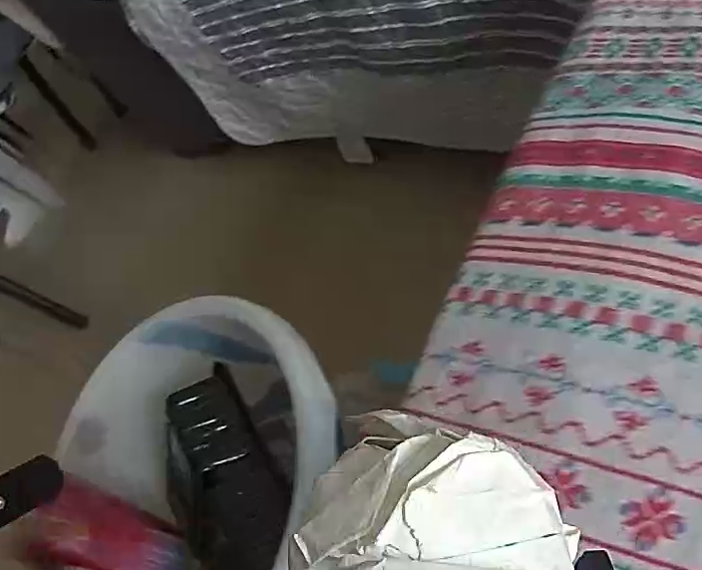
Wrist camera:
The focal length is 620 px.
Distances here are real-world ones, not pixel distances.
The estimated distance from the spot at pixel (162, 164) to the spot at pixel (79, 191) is thirty-two centimetres.
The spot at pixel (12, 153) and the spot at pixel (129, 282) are one hundred thirty-three centimetres apart.
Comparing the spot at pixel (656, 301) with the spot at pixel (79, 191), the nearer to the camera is the spot at pixel (656, 301).
